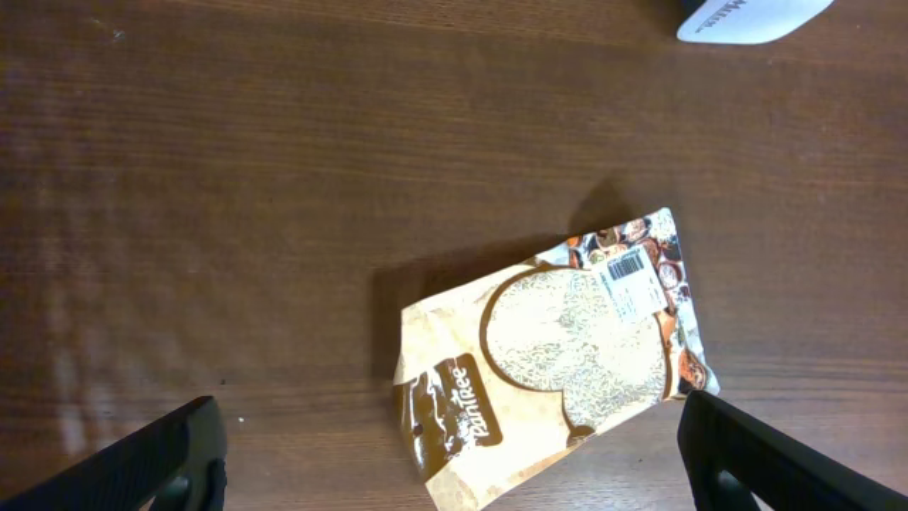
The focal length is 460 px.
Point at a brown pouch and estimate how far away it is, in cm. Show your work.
Pixel: (549, 348)
Endpoints: (400, 425), (692, 304)
Size in pixels = sqrt((692 - 400)^2 + (425 - 304)^2) = 316 px
Real size: about 22.8 cm
Distance from the camera = focal length * real size / size in pixels = 460 * 22.8 / 316 = 33.2 cm
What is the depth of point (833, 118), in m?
0.372
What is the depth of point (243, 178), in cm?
30.4
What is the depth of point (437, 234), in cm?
32.6
